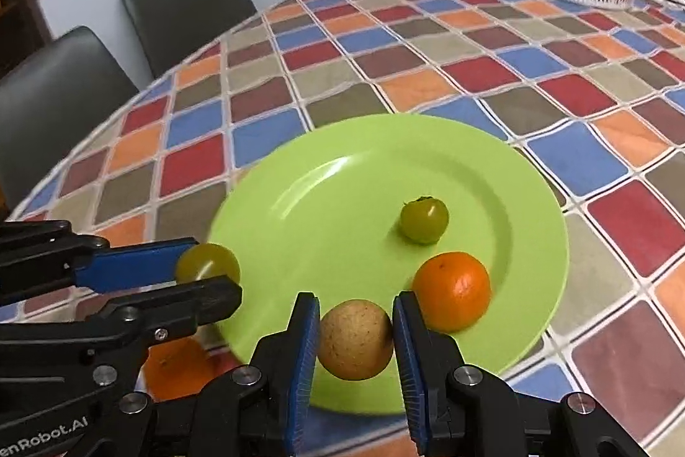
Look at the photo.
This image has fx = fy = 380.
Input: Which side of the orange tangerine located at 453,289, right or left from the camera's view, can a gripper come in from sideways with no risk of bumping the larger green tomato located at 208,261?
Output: Right
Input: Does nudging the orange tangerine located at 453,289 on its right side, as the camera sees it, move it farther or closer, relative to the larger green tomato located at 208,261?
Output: Closer
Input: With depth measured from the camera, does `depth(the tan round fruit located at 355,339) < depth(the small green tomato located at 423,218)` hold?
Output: Yes
